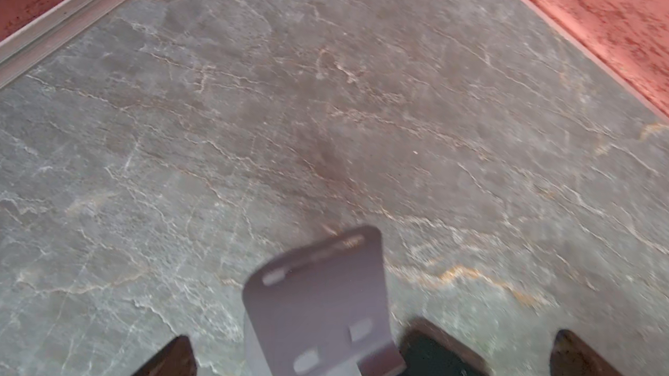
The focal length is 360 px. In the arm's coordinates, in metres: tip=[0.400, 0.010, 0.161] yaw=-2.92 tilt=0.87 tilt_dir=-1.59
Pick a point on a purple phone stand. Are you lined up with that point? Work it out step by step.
Purple phone stand: pixel (314, 298)
Going straight down, the gripper lands at: (324, 333)
Gap right in the image ≈ -0.006 m
Gap up in the image ≈ 0.013 m
Image right, in the arm's axes = (cos(yaw), sin(yaw)) = (cos(-2.92), sin(-2.92)) = (-0.976, -0.220)
Image up, in the arm's axes = (-sin(yaw), cos(yaw)) = (0.220, -0.976)
Move = gap right × image right + gap up × image up = -0.006 × (-0.976, -0.220) + 0.013 × (0.220, -0.976) = (0.009, -0.011) m
Target = tip + move = (0.400, 0.010) + (0.009, -0.011) = (0.409, -0.001) m
Length of the move = √(0.009² + (-0.011)²) = 0.014 m
Lined up (within 0.02 m)? 0.014 < 0.02, so yes
